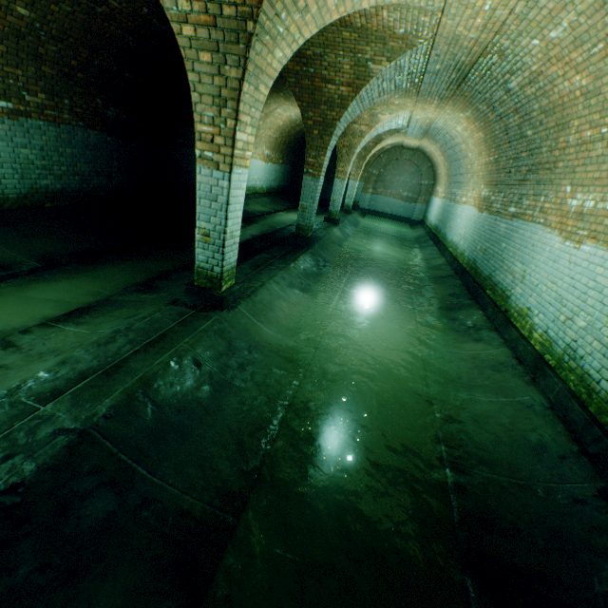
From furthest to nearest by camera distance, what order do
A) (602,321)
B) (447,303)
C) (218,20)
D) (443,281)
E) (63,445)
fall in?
(443,281)
(447,303)
(602,321)
(218,20)
(63,445)

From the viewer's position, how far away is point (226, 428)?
288 centimetres

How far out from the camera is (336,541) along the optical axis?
2330mm

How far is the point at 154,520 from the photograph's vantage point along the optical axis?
208 centimetres

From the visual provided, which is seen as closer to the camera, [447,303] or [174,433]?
[174,433]

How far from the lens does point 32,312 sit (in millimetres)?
4238

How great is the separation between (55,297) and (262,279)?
3.23 metres

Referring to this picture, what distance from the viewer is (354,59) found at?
6.04 meters

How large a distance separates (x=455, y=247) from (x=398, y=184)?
12467 mm

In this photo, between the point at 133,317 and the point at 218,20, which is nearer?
the point at 218,20

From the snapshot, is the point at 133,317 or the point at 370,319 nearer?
the point at 133,317

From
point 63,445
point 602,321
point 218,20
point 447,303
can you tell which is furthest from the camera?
point 447,303

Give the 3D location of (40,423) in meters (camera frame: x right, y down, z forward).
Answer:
(-1.93, 0.87, 2.23)

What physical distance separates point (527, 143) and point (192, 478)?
7.99m

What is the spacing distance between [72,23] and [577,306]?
9465mm

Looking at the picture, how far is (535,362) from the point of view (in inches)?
169

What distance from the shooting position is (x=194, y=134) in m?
10.3

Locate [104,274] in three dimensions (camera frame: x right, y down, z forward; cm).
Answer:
(-376, -56, 574)

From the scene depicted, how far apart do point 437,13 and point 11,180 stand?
309 inches

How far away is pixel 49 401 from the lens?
241 centimetres

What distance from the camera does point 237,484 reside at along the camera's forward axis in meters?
2.44

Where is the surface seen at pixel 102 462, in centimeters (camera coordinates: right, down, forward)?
(-145, 114, 219)

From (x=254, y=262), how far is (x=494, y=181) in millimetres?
6874
